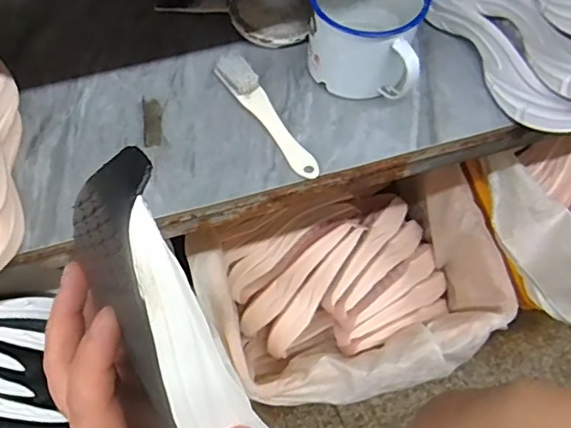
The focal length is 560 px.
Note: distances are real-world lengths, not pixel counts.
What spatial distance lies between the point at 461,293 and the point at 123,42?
0.754m

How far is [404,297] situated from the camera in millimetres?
1033

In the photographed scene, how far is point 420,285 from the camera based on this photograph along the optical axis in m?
1.077

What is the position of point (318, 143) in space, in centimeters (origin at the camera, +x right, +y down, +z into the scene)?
(3.1, -6.8, 54.4)

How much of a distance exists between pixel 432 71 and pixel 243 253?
1.810 ft

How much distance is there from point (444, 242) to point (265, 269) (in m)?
0.331

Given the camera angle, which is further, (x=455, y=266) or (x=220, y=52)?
(x=455, y=266)

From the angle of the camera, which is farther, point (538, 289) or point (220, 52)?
point (538, 289)

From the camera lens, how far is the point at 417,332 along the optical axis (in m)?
0.923

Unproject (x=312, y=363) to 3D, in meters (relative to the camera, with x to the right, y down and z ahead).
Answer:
(0.039, 0.229, 0.884)

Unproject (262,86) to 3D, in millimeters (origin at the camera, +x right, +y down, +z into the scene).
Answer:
(-24, -131, 568)

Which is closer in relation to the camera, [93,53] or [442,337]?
[93,53]

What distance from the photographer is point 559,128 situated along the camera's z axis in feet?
1.773

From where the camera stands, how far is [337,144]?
54.4 centimetres

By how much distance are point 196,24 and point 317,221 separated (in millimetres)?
549

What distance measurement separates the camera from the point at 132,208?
181mm

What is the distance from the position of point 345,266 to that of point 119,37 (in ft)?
1.932

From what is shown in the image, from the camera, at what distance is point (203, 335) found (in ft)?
0.628

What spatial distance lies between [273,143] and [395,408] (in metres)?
1.003

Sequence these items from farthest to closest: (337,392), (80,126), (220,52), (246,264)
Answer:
(246,264) → (337,392) → (220,52) → (80,126)

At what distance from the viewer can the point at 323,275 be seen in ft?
3.372

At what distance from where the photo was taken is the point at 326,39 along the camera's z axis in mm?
547

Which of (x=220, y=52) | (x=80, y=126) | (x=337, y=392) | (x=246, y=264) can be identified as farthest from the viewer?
(x=246, y=264)
